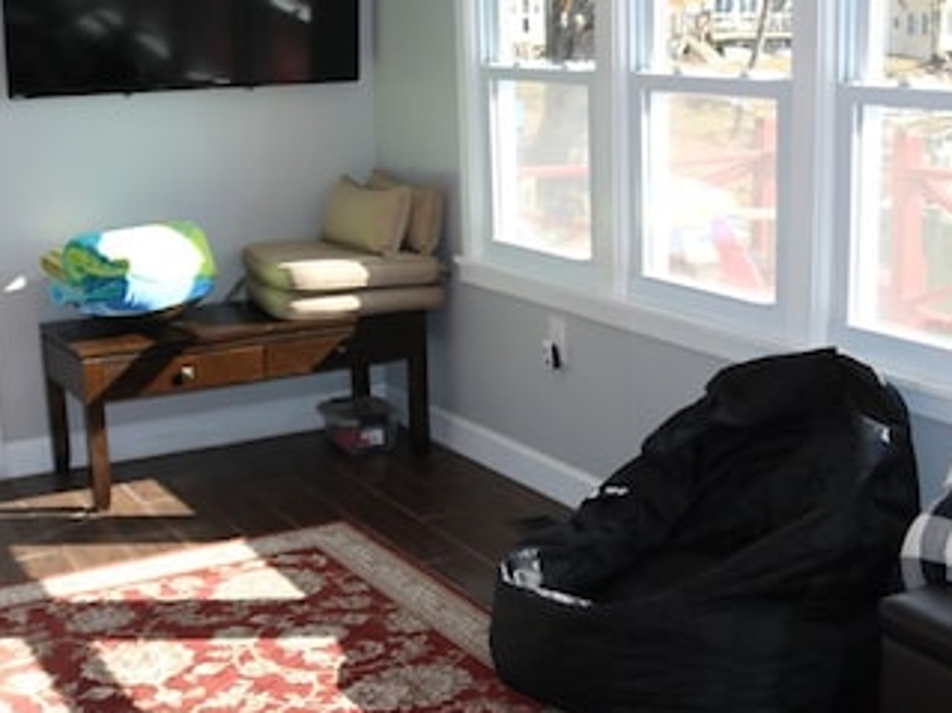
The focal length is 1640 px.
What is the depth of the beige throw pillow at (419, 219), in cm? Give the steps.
Edges: (407, 178), (407, 251)
True size ≈ 24.0 cm
Size in pixels = 251 - 178 = 73 px
Depth = focal length × true size / size in pixels = 1640 × 24.0 / 73 = 539.2 cm
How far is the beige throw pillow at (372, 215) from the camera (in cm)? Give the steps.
Edges: (324, 209), (410, 221)
True size ≈ 28.6 cm
Size in pixels = √((410 - 324)² + (221 - 209)²) = 87 px
Depth = focal length × true size / size in pixels = 1640 × 28.6 / 87 = 539.1 cm
